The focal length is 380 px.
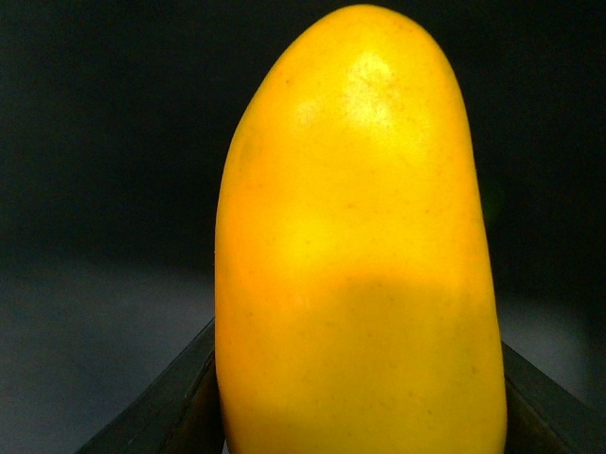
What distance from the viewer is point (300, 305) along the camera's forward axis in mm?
61

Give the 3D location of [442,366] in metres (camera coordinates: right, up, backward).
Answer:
(0.022, -0.022, -0.061)

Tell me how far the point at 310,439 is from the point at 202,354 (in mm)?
27

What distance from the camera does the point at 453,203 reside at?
65 mm

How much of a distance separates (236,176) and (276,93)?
0.054 feet

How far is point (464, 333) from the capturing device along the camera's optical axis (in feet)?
0.206

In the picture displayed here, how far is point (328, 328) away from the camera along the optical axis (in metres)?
0.061

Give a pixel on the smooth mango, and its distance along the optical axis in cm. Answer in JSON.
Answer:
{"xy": [355, 237], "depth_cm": 6.2}

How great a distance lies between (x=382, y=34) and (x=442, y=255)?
40 mm

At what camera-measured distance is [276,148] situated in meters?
0.065

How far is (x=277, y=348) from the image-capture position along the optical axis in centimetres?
6.2

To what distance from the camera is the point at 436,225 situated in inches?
2.49

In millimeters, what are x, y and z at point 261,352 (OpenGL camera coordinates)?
(-7, -20, -63)

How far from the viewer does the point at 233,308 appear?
0.067 metres
